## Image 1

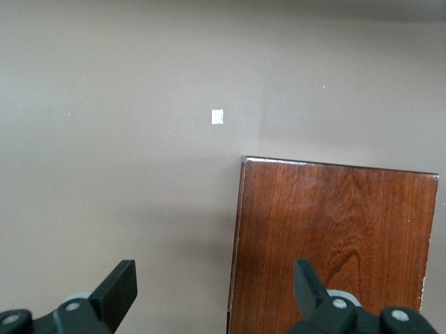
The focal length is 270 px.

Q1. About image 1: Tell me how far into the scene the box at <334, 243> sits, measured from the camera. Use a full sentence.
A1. The picture puts the box at <334, 243> at a depth of 14.1 inches.

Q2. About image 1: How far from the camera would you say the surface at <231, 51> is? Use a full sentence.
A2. The surface at <231, 51> appears at a camera distance of 21.5 inches.

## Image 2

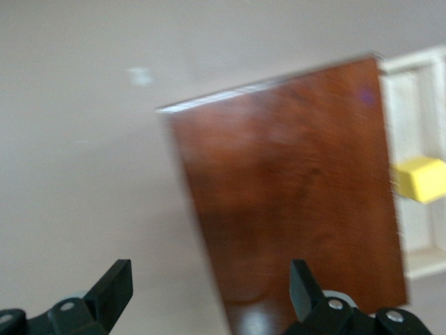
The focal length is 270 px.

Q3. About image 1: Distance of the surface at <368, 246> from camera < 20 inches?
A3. Yes

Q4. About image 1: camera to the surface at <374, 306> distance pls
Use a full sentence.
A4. Seen from the camera, the surface at <374, 306> lies at a depth of 14.3 inches.

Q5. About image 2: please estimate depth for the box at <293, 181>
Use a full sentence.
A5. The distance between the lens and the box at <293, 181> is 12.9 inches.

